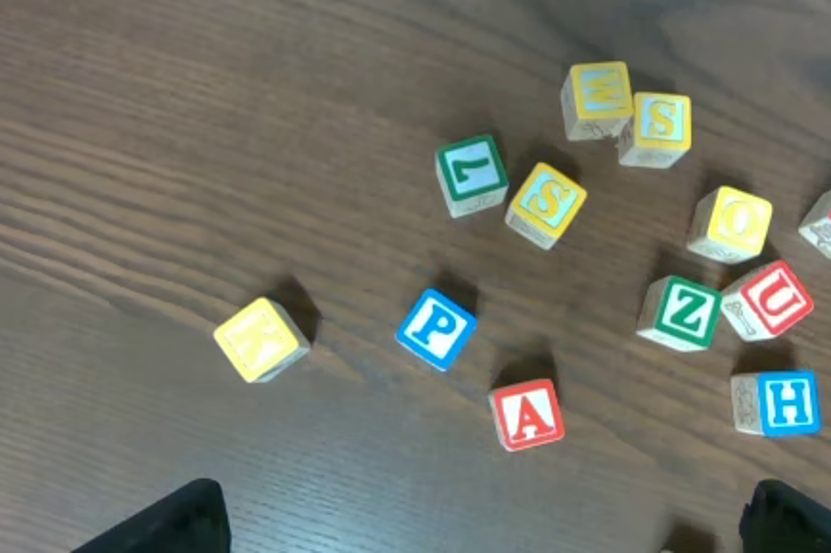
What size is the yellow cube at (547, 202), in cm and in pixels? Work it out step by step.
Real size ≈ 3.7 cm
Opposite edges: (525, 237), (565, 176)
Size in pixels = √((565 − 525)² + (237 − 176)²) = 73 px
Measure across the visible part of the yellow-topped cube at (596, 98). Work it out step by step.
Real size ≈ 3.9 cm
Opposite edges: (593, 64), (601, 139)
Size in pixels = √((601 − 593)² + (139 − 64)²) = 75 px
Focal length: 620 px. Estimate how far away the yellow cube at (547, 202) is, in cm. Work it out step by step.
Distance = focal length × real size / size in pixels = 620 × 3.7 / 73 = 31.4 cm
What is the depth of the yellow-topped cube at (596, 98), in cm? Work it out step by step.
Distance = focal length × real size / size in pixels = 620 × 3.9 / 75 = 32.2 cm
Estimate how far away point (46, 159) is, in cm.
33.1
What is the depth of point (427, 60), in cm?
35.3
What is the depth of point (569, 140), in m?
0.351
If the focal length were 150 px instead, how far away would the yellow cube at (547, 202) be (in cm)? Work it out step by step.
Distance = focal length × real size / size in pixels = 150 × 3.7 / 73 = 7.6 cm
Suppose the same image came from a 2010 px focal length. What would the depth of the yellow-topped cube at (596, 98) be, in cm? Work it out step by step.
Distance = focal length × real size / size in pixels = 2010 × 3.9 / 75 = 104.5 cm
